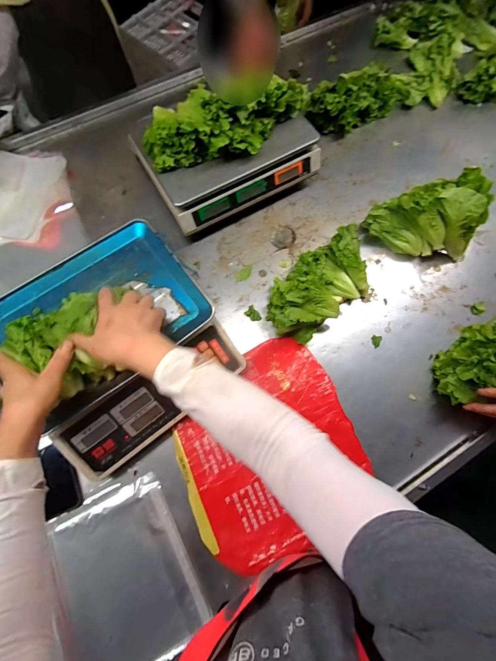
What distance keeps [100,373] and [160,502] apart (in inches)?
9.84

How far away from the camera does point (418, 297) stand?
617 millimetres

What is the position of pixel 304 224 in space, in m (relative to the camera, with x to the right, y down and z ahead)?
(0.126, -0.240, 0.664)

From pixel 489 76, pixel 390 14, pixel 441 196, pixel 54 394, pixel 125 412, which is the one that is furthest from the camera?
pixel 390 14

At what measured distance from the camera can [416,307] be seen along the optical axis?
610mm

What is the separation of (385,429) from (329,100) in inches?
28.50

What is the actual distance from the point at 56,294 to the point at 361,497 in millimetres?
541

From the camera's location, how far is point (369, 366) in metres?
0.58

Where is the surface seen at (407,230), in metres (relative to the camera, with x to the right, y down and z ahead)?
(0.332, -0.209, 0.611)

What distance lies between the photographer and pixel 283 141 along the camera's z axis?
0.59 m

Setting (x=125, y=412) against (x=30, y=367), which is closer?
(x=30, y=367)

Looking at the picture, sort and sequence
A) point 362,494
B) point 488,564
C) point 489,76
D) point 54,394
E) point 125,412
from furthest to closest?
point 489,76, point 125,412, point 54,394, point 362,494, point 488,564

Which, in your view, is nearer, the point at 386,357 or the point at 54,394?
the point at 54,394

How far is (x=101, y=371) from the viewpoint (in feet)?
1.46

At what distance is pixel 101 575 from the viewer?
48.5cm

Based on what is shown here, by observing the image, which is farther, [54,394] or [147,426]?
[147,426]

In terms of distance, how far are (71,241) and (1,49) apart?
0.42 meters

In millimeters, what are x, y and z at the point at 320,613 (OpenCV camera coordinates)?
(49, 192, 199)

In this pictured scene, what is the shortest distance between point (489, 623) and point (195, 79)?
3.496 ft

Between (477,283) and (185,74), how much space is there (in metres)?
0.89

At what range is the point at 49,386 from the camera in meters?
0.38

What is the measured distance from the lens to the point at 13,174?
0.69m

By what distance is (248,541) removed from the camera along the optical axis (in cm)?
49.1
